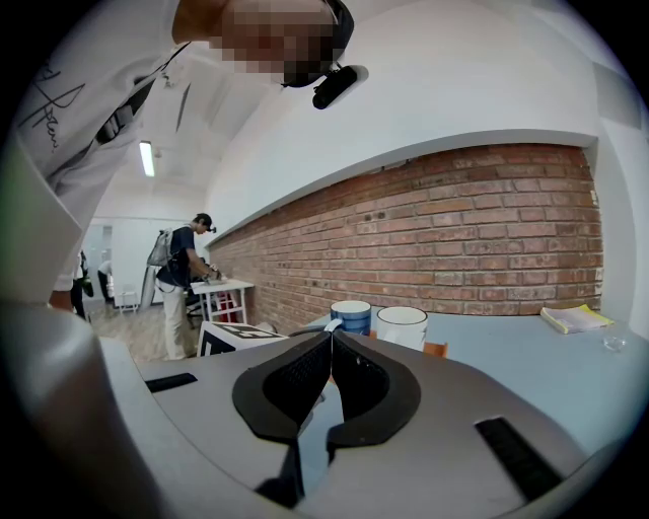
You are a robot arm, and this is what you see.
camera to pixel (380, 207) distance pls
I'd estimate 0.681m.

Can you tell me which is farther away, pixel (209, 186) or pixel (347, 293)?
Looks like pixel (209, 186).

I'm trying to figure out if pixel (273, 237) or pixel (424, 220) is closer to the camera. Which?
pixel (424, 220)

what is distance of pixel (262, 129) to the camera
Somewhere near 1.204m.

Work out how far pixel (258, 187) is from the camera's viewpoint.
That's 1.179m.

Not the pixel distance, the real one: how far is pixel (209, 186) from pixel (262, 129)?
About 2.985m apart.

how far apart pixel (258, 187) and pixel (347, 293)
Roughly 1.142m in a straight line.

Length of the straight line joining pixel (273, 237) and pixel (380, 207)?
About 0.936m, straight-line.

